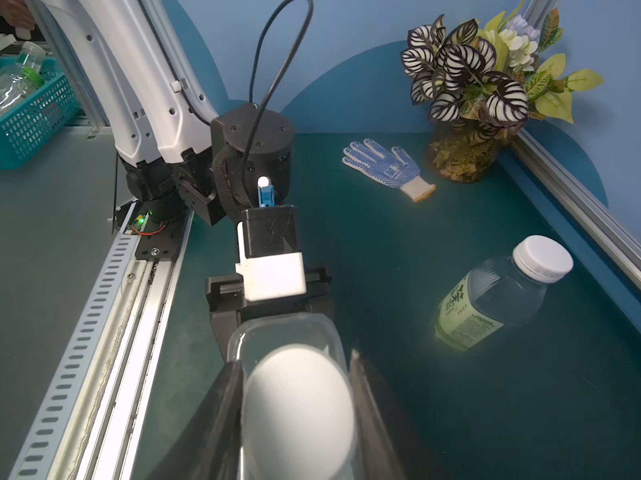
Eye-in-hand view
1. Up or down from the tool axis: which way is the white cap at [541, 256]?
down
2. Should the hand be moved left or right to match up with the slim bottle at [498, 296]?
right
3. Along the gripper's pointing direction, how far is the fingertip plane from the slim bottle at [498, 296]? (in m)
0.165m
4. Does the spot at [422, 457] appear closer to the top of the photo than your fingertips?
no
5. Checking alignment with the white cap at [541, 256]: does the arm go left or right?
right
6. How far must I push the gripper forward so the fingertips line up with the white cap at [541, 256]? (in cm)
15.4cm
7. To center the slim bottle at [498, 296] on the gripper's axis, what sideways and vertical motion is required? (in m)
0.217m right, 0.106m down
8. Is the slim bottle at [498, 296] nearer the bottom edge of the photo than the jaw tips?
no
